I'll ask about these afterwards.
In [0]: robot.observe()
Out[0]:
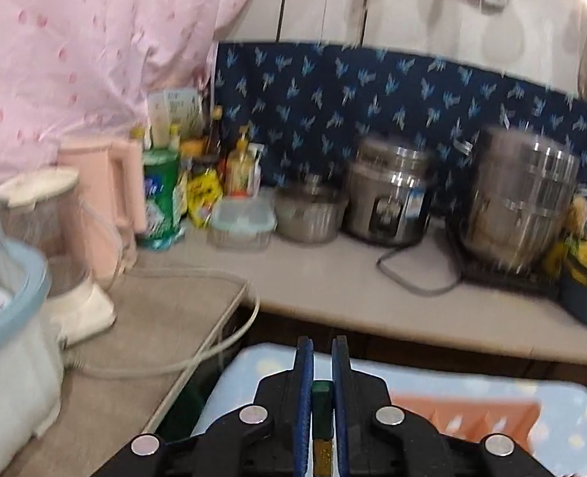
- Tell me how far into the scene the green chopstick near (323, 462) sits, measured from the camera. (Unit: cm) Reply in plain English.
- Roughly 10.2 cm from the viewpoint.
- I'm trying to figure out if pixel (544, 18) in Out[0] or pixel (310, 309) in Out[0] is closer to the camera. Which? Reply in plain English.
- Pretty sure it's pixel (310, 309) in Out[0].
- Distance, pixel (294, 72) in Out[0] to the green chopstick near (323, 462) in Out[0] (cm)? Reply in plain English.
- roughly 110.8 cm
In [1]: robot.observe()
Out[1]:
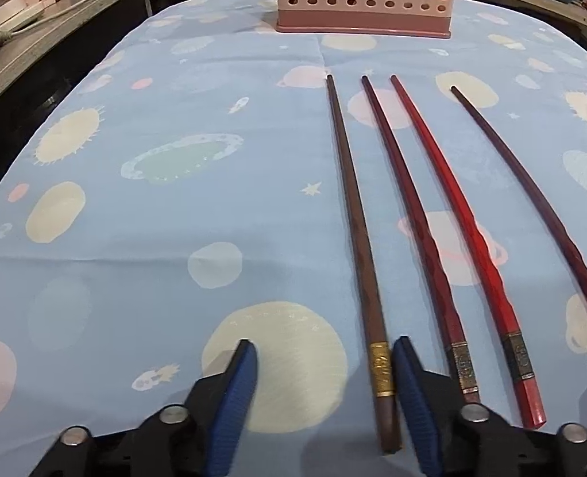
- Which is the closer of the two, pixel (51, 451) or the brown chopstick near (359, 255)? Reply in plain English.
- It's pixel (51, 451).
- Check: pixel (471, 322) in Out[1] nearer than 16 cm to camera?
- Yes
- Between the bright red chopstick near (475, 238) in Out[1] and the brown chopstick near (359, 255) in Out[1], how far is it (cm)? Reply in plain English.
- The distance is about 5.6 cm.
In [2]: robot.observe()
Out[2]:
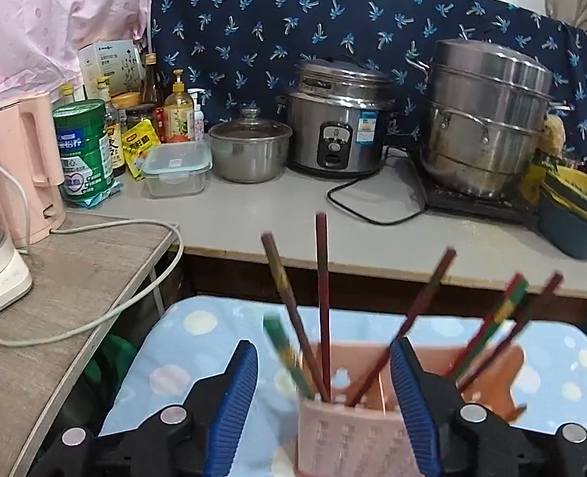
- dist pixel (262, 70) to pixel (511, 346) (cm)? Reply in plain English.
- Estimated: 98.1 cm.
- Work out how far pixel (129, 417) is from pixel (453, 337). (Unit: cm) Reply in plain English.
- About 43.0 cm apart.
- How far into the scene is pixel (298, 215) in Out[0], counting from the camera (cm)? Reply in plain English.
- Approximately 83.4 cm.
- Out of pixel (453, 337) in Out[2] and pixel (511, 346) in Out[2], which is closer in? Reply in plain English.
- Going with pixel (511, 346) in Out[2].
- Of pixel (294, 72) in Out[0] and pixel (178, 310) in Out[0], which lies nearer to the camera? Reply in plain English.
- Pixel (178, 310) in Out[0] sits closer.
